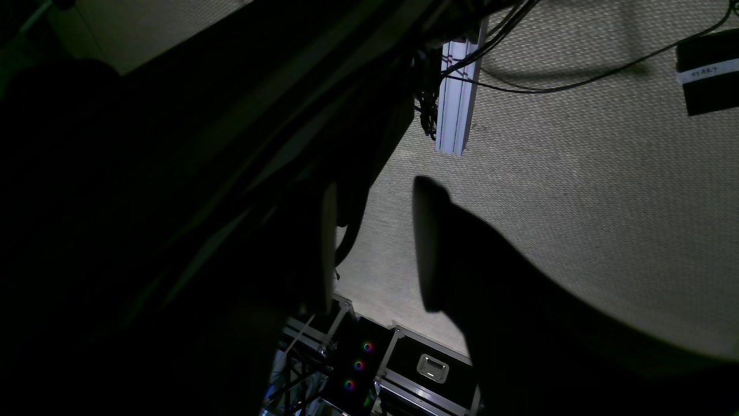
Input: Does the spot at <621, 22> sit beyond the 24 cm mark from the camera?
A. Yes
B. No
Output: A. Yes
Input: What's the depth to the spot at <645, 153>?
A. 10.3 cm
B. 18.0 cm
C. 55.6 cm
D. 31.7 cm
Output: C. 55.6 cm
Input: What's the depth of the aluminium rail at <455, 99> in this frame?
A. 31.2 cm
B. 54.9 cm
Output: B. 54.9 cm
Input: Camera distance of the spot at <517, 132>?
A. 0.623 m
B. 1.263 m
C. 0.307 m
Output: A. 0.623 m
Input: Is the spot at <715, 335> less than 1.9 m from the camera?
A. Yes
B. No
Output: A. Yes
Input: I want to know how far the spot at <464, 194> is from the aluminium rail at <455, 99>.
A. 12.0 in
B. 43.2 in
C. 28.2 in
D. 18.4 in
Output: A. 12.0 in
